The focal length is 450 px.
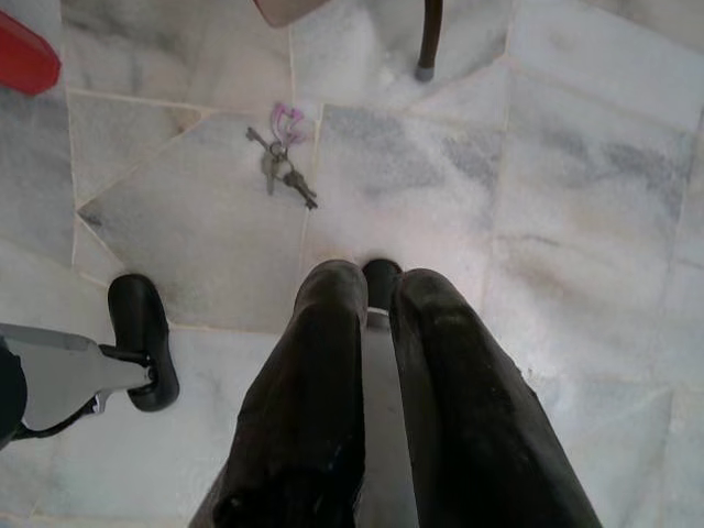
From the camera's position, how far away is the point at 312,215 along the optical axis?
0.64 metres

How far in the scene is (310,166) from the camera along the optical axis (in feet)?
2.09

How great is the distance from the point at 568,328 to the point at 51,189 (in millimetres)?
776

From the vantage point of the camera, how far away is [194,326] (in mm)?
643

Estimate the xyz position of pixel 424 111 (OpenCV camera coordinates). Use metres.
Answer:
(0.109, -0.212, 0.637)

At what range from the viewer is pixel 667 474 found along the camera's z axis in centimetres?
68.7

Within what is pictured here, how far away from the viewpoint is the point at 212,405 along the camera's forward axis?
25.57 inches

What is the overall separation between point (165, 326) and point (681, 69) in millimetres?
839

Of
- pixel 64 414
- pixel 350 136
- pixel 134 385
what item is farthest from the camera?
pixel 350 136

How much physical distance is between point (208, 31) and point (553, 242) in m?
0.58

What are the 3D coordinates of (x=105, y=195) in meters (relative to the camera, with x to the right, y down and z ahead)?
(-0.343, -0.091, 0.626)

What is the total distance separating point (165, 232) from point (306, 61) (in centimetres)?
31.5

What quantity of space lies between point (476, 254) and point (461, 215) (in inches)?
2.47

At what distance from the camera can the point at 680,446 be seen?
0.68 meters

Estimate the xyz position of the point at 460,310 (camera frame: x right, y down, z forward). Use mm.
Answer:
(19, 9, 74)

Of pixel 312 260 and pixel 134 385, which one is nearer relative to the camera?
pixel 134 385

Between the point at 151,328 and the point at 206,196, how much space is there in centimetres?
19.7

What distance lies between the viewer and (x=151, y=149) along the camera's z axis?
0.63 meters

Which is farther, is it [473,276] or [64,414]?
[473,276]

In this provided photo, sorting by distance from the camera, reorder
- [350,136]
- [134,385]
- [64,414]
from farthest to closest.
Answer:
[350,136], [134,385], [64,414]

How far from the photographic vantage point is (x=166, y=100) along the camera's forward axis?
62.5 cm

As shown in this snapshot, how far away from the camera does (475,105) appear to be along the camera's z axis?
0.64 m

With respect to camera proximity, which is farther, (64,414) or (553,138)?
(553,138)
